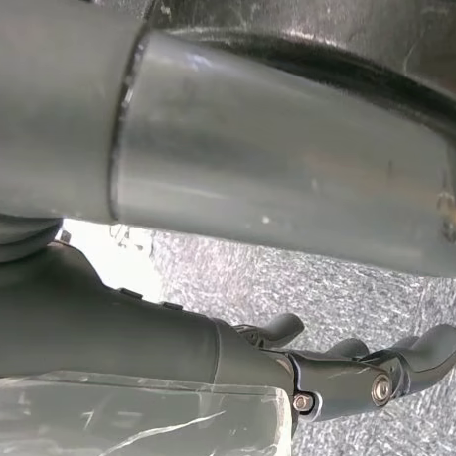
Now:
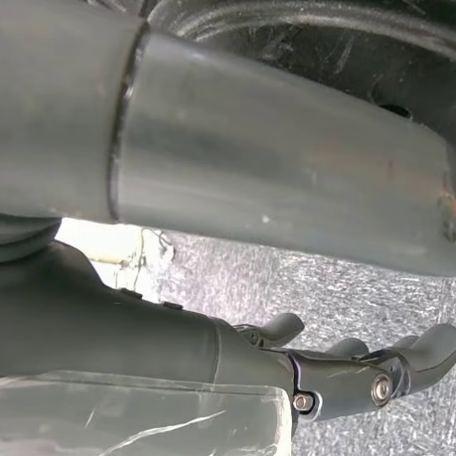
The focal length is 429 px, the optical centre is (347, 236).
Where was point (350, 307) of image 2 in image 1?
[338, 275]
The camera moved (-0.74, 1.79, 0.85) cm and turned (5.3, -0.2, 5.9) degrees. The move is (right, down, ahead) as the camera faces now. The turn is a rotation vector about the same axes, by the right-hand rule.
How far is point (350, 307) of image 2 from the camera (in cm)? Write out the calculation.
Same point in image 1: (338, 275)
Lens distortion: small
With the camera's turn undone = (338, 275) rotated by (-5.3, 0.2, -5.9) degrees = (346, 316)
Disparity in y = 316 - 307 = 9 px, too small to triangulate
Estimated depth ≈ 80.4 cm
